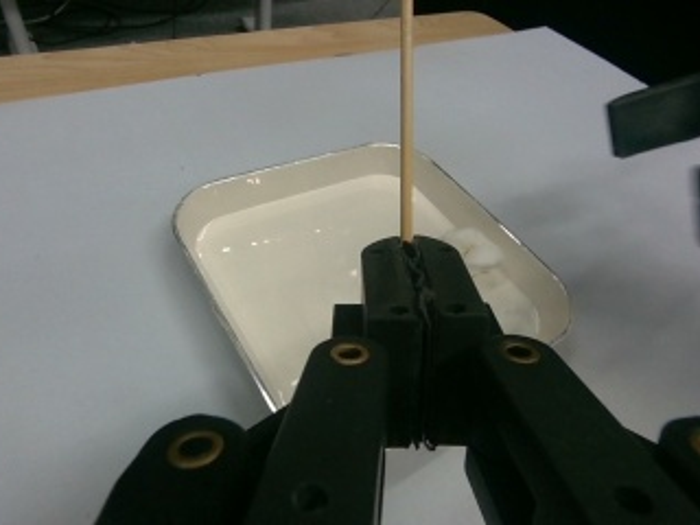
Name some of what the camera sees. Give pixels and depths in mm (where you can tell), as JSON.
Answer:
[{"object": "white square tray", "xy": [195, 226], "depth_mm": 231}, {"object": "thin wooden skewer", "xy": [407, 119]}]

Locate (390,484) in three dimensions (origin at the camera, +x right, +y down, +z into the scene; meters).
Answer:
(0.015, 0.080, 0.171)

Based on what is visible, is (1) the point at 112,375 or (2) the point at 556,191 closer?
(1) the point at 112,375

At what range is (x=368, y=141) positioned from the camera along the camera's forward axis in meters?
0.316

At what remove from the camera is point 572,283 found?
0.839 ft

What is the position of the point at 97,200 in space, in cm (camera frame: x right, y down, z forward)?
(-12.8, -3.2, 24.3)

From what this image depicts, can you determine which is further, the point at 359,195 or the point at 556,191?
the point at 556,191

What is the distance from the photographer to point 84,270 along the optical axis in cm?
21.3

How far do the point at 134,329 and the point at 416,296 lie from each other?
0.507 ft

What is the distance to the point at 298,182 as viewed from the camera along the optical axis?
262mm

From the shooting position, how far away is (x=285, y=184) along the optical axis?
0.259m

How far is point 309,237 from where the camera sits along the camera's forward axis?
246 millimetres

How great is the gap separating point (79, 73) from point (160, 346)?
264 mm

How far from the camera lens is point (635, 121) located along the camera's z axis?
0.642ft

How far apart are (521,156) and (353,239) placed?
0.523 feet

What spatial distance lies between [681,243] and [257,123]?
0.927ft

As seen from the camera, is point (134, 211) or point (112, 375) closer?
point (112, 375)

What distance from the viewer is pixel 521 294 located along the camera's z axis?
0.240 m
